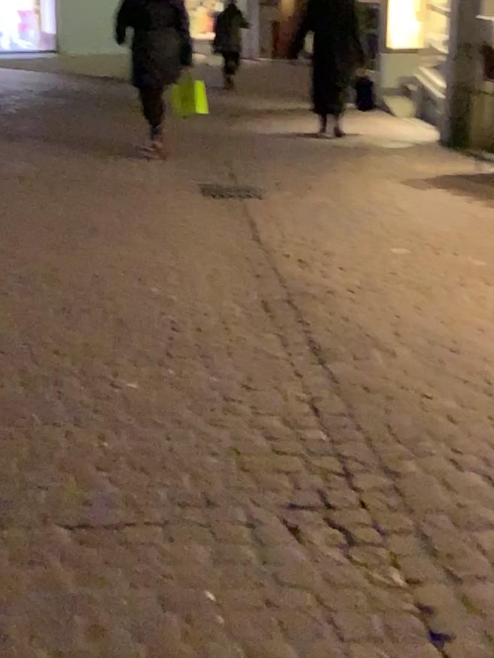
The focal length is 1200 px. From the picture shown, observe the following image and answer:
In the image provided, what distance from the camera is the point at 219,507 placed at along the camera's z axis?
116 inches

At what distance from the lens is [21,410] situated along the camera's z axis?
3.49 m

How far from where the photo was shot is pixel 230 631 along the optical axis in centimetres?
241

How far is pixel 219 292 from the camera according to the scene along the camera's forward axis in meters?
4.81

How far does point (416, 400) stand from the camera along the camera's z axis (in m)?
3.71

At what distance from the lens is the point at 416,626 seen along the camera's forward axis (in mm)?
2467
